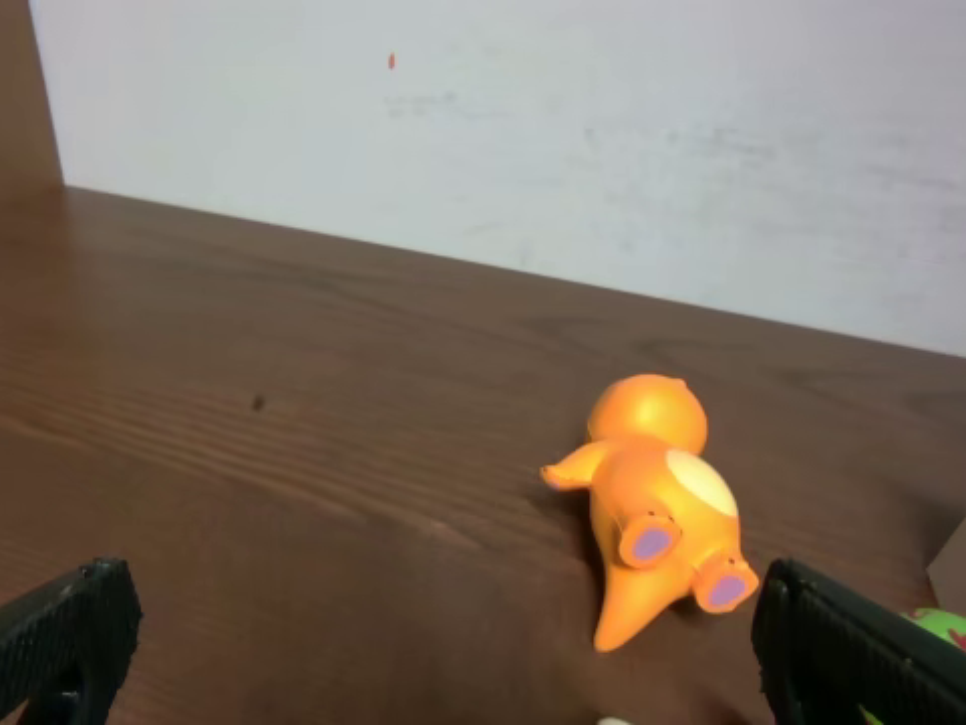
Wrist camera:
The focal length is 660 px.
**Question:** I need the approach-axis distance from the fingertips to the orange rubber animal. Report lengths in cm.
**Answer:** Around 14.2 cm.

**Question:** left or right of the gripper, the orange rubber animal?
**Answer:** Right.

